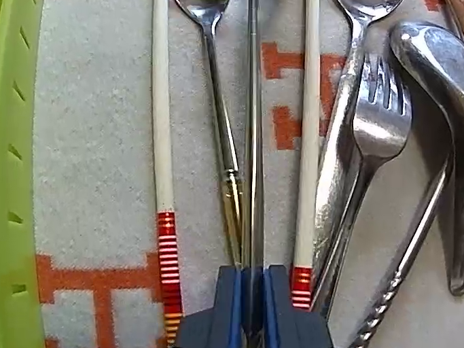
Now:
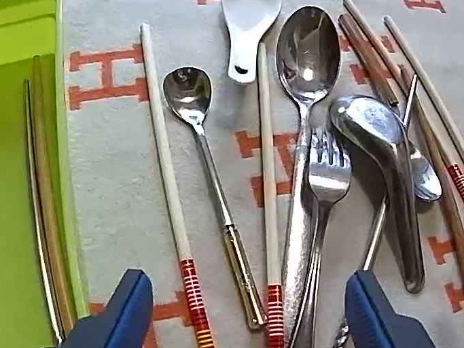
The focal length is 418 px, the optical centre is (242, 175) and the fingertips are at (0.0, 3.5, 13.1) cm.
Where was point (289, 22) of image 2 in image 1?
out of view
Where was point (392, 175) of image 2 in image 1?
[460, 136]
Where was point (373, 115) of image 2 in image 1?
[447, 52]
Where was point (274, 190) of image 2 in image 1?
[314, 127]
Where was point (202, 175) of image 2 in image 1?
[205, 96]
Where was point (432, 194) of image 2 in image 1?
out of view
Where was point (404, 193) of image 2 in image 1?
out of view
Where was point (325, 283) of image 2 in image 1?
[350, 269]
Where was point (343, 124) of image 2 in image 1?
[406, 56]
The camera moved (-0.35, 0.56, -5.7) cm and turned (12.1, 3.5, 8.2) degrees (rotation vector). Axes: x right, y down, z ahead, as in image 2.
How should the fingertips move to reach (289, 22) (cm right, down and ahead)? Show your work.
Same point in image 1: out of view, so can't triangulate
Depth ≈ 24.3 cm
Right of the camera ≈ 2.9 cm
Down from the camera ≈ -9.3 cm
Offset = (right, down, depth) − fingertips = (2.9, -9.3, 24.3) − (0.0, 3.5, 13.1) = (2.9, -12.8, 11.2) cm
Between the fingers? no
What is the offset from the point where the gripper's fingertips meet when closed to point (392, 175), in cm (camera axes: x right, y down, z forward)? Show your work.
Same point in image 1: (460, 136)
Lens distortion: too large to triangulate
Depth ≈ 20.2 cm
Right of the camera ≈ 7.6 cm
Down from the camera ≈ 0.0 cm
Offset = (right, down, depth) − fingertips = (7.6, 0.0, 20.2) − (0.0, 3.5, 13.1) = (7.6, -3.5, 7.1) cm
Between the fingers? no
